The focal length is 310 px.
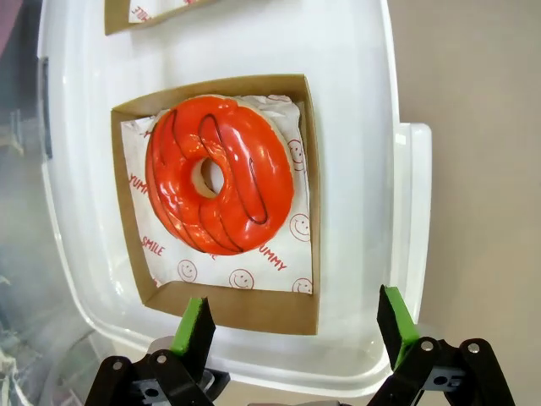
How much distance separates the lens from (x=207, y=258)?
0.709 feet

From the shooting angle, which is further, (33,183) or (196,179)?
(33,183)

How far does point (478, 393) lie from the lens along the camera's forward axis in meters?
0.062

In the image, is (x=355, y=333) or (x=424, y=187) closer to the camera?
(x=424, y=187)

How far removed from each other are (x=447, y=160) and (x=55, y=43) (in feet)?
1.098

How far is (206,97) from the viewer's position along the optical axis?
0.152 m

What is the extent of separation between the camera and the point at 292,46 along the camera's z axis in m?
0.161

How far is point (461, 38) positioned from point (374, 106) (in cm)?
7.2

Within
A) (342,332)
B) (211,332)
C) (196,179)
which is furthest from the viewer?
(342,332)

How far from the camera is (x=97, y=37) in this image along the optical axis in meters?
0.204

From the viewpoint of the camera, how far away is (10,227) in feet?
0.643

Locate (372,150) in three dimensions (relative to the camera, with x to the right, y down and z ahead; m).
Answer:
(0.056, -0.031, 0.160)

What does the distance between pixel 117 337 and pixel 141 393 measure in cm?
20.4

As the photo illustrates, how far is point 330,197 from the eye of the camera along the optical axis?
176 mm

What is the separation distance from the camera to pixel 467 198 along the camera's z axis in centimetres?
15.5

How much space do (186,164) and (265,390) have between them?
0.209 meters

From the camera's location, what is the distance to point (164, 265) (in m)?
0.220

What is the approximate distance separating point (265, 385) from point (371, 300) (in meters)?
0.102

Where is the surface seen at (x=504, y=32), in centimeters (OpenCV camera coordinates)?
(13.9, -10.4, 12.1)

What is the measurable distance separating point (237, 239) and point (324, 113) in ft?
0.279

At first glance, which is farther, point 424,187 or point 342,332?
point 342,332

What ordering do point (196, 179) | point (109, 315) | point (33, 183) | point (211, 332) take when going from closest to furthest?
point (211, 332)
point (196, 179)
point (33, 183)
point (109, 315)

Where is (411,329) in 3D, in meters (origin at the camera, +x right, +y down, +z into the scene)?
(0.052, 0.045, 0.099)
